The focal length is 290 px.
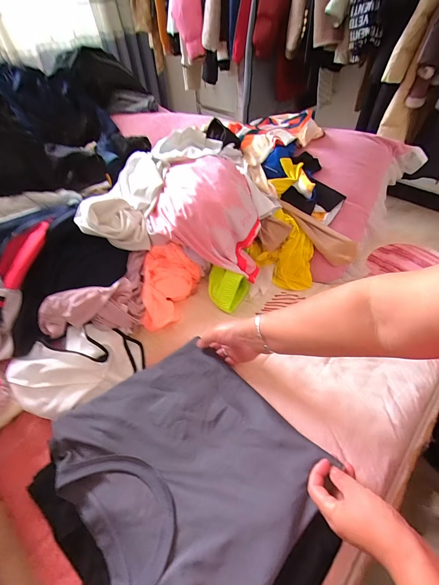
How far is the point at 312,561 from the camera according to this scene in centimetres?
35.2

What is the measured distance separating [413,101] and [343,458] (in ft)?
4.111

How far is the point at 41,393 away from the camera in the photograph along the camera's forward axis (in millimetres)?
479

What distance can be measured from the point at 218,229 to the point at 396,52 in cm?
92.4

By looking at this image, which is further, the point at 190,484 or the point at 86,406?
the point at 86,406

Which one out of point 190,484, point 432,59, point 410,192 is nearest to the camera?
point 190,484

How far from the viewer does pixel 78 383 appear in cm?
49.4

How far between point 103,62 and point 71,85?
11.21 inches

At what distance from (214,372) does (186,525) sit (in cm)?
21.4

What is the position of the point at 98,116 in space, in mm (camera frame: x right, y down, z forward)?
(-400, -585, 944)

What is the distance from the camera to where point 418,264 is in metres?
0.712

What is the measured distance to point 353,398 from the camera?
19.37 inches

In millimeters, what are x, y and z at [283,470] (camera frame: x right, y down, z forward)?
(91, 253, 406)

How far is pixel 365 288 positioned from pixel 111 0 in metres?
2.819

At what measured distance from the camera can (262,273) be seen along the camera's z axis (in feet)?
2.261

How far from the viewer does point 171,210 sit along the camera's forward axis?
583 mm

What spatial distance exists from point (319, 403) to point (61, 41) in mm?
2855

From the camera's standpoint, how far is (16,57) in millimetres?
1825

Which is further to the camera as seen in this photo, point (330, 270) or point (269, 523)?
point (330, 270)

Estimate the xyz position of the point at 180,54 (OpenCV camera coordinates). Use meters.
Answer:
(-0.235, -1.453, 1.739)

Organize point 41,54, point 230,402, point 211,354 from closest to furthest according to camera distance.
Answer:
point 230,402, point 211,354, point 41,54

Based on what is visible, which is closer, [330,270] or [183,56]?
[330,270]

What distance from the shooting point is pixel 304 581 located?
345mm
